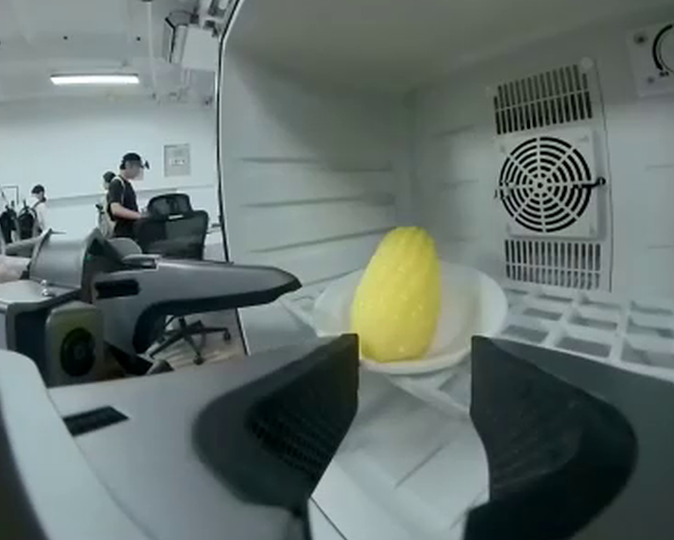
How far is the round fan grille seen at 549,183 from where the picture was taken? Use a full sentence.
In this image, the depth of the round fan grille seen at 549,183 is roughly 166 mm.
How far is the round fan grille seen at 549,183 to the surface at 168,242? Use a full sentence.
The actual distance between the round fan grille seen at 549,183 and the surface at 168,242 is close to 2278 mm.
Determine whether the surface at 168,242 or the surface at 413,410 is closer to the camera. Use a full sentence.
In the comparison between the surface at 168,242 and the surface at 413,410, the closer to the camera is the surface at 413,410.
Okay, the surface at 360,176 versus the surface at 606,17: which one's closer to the camera? Use a full sentence.
Depth-wise, of the surface at 360,176 and the surface at 606,17, the nearer is the surface at 606,17.
Is the surface at 260,249 nearer the camera than the surface at 258,286 is?
no
What depth does the camera see the surface at 546,181 at? Use a full sentence.
The estimated depth of the surface at 546,181 from the camera is 168 mm.
How far do you reckon the surface at 546,181 is from the surface at 413,410? Use a full sentence.
Between the surface at 546,181 and the surface at 413,410, the distance is 287 mm.
